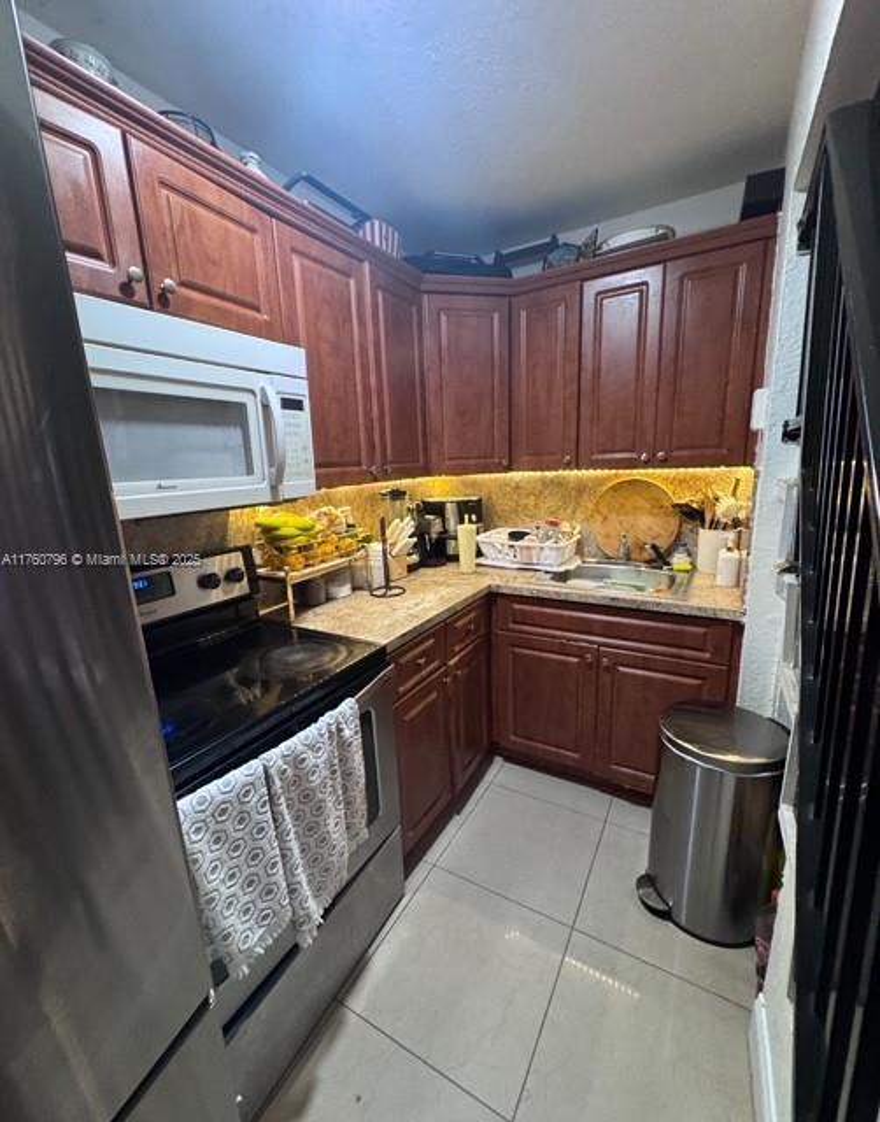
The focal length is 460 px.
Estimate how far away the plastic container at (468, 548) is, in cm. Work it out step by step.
Opposite edges: (466, 522), (466, 573)
Physical size ≈ 24.4 cm
Apparent size = 573 - 522 = 51 px
Depth = focal length × physical size / apparent size = 460 × 24.4 / 51 = 220.1 cm
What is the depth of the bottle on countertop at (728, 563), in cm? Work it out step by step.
Opposite edges: (732, 531), (726, 588)
Physical size ≈ 23.7 cm
Apparent size = √((732 - 726)² + (588 - 531)²) = 57 px
Depth = focal length × physical size / apparent size = 460 × 23.7 / 57 = 191.3 cm
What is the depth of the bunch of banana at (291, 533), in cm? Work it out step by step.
Opposite edges: (255, 530), (321, 530)
Physical size ≈ 23.0 cm
Apparent size = 321 - 255 = 66 px
Depth = focal length × physical size / apparent size = 460 × 23.0 / 66 = 160.3 cm
